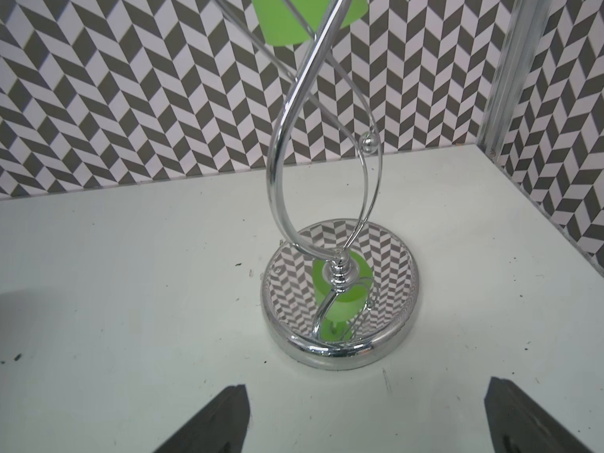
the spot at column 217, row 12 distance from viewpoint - 13.6 inches
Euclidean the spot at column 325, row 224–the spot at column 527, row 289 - 7.9 inches
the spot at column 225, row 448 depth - 3.4 inches
